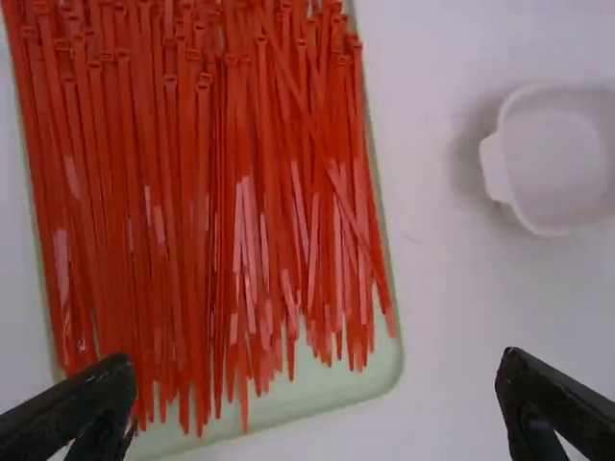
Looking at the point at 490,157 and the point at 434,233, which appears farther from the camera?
the point at 434,233

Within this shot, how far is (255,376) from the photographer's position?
29.5cm

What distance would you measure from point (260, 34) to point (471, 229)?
0.259 metres

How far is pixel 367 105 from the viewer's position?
1.080ft

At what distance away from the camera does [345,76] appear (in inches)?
12.67

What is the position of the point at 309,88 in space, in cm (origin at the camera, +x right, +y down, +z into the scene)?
(-0.5, -12.3, 31.6)

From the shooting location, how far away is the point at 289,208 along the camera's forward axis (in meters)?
0.304

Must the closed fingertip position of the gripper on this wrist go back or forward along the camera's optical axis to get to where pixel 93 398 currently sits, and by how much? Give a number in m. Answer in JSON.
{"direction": "back", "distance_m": 0.019}

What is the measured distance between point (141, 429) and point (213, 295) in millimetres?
107

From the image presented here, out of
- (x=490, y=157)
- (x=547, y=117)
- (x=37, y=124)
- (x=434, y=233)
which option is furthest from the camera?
(x=547, y=117)

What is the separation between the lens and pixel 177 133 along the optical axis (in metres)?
0.281

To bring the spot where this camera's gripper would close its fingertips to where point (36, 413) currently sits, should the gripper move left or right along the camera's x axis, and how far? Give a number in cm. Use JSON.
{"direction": "left", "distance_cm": 4.8}

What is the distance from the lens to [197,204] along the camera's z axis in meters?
0.282

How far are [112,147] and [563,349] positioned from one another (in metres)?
0.463

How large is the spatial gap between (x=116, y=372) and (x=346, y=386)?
26.3cm

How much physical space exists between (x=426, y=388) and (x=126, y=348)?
0.255 m

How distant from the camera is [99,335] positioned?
0.260 metres

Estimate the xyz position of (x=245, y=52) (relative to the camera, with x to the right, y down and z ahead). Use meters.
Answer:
(-0.055, -0.144, 0.294)

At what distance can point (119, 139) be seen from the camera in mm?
267

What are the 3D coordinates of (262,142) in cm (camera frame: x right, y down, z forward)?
(-4.2, -7.2, 29.6)

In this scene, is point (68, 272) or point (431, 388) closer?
point (68, 272)

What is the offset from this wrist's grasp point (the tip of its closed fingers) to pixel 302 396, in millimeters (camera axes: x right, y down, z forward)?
(-12, 99, 212)

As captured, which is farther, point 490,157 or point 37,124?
point 490,157

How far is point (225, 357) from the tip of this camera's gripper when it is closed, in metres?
0.215

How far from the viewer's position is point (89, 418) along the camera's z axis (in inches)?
2.98

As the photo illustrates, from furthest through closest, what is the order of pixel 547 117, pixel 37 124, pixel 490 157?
pixel 547 117 → pixel 490 157 → pixel 37 124

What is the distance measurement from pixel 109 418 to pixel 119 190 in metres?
0.218
